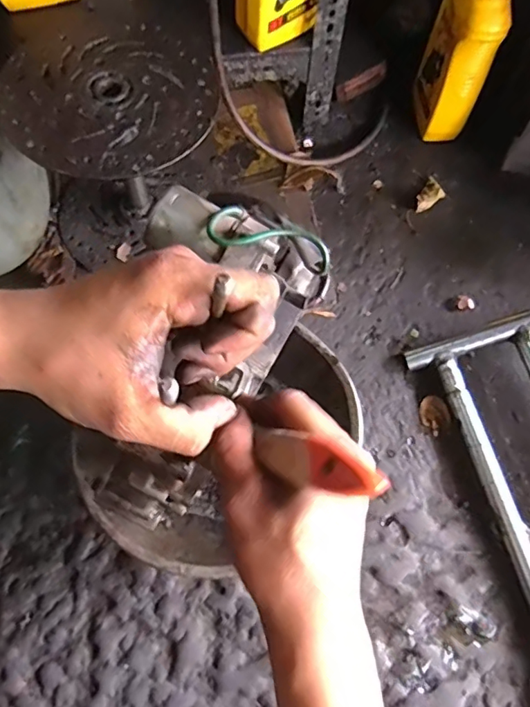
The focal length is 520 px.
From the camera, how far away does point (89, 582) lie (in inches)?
21.69

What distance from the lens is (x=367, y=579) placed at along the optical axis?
1.800 ft

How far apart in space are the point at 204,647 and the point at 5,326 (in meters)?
0.439

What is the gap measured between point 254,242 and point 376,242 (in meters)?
0.411

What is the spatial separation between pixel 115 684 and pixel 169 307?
470 millimetres

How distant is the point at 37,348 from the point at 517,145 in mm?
667

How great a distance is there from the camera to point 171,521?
544mm

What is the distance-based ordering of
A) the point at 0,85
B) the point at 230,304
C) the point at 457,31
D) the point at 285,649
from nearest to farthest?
1. the point at 230,304
2. the point at 285,649
3. the point at 0,85
4. the point at 457,31

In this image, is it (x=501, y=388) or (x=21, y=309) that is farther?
(x=501, y=388)

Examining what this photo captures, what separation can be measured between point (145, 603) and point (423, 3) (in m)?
0.963

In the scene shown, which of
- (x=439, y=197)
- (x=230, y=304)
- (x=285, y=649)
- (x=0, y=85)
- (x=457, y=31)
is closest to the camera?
(x=230, y=304)

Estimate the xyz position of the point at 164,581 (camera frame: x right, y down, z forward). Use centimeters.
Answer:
(-10.5, 23.8, 55.0)

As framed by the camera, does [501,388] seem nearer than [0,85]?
No

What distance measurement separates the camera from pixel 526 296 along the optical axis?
679 mm

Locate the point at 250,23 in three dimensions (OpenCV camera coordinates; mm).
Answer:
(-18, -394, 609)

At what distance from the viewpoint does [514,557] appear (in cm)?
55.3

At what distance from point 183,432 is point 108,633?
0.419 meters

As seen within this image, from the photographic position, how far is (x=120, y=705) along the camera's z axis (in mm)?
513

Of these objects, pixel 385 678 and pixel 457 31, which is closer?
pixel 385 678

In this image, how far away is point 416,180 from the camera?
2.469 ft

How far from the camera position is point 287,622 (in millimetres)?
244

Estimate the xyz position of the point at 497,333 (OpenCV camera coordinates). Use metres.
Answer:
(0.275, -0.024, 0.611)

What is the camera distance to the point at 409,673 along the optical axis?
20.53 inches
